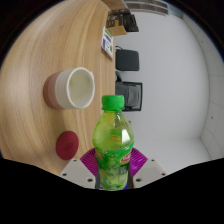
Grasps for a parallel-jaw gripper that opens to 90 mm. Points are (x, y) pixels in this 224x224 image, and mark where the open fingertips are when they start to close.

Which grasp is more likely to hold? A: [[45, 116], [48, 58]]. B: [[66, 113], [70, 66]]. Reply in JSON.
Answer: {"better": "B", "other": "misses"}

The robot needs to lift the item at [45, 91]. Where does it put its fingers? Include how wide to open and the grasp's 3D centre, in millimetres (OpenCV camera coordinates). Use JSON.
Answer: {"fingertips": [[71, 66], [72, 112]], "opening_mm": 90, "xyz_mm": [-77, -42, 146]}

